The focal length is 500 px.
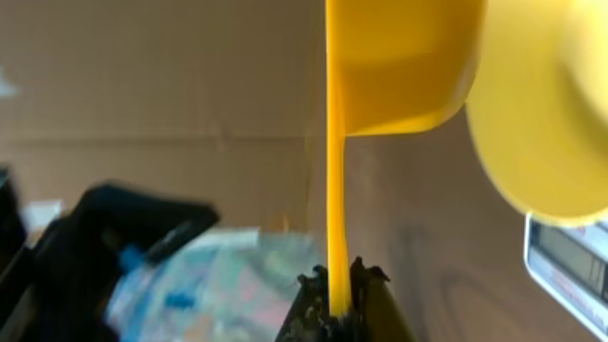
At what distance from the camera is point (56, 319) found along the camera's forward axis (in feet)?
0.956

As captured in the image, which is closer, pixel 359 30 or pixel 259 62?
pixel 359 30

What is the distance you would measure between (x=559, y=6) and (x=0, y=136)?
3.183 ft

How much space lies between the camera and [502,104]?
0.228 m

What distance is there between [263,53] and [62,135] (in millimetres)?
399

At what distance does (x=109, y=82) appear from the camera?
918 millimetres

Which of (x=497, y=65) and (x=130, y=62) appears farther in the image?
(x=130, y=62)

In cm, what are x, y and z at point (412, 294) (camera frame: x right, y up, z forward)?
(11.3, -12.7, 52.7)

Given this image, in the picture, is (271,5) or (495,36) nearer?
(495,36)

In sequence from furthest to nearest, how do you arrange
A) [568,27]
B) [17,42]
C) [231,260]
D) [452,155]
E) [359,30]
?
[231,260], [17,42], [452,155], [568,27], [359,30]

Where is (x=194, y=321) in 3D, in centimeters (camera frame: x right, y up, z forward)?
(-23.6, -32.3, 112.9)

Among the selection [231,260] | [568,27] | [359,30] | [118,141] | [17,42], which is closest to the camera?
[359,30]

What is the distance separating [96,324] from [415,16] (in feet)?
0.927

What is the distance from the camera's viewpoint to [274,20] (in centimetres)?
93.1

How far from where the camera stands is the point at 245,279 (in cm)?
112.1

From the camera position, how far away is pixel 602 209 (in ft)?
0.522

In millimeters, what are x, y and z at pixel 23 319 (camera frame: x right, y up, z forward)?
(-147, -78, 277)

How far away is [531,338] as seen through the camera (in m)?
0.331

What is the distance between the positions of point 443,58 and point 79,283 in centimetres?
27.3

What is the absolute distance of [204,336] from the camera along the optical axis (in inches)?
45.19

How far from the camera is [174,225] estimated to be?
1.065 ft

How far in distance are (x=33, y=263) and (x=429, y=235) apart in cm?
33.1

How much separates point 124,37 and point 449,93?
2.937ft
